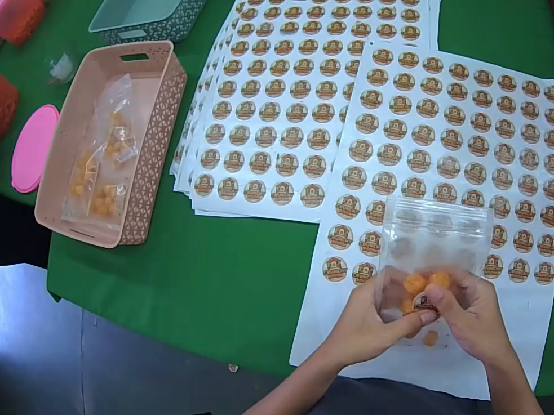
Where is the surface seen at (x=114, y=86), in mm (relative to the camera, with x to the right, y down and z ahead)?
(-318, -214, 574)

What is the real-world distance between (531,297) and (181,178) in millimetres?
510

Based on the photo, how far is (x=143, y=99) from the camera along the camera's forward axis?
21.52 inches

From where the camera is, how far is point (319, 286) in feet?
1.385

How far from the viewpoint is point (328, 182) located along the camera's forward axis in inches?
17.39

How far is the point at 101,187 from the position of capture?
52.8cm

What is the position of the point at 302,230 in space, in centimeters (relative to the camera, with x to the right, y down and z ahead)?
(3.2, 2.9, 44.0)

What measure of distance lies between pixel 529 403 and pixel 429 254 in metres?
0.218

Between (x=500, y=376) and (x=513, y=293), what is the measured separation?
0.483ft

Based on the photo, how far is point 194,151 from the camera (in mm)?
505

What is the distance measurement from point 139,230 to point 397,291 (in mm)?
365

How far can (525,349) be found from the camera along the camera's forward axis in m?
0.328

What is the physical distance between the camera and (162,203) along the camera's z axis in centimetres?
50.6

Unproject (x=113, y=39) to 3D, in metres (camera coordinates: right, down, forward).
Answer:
(-0.349, -0.319, 0.582)

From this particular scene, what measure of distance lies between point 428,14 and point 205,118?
15.39 inches

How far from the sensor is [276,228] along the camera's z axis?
1.483ft

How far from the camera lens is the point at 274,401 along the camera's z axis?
0.316 meters
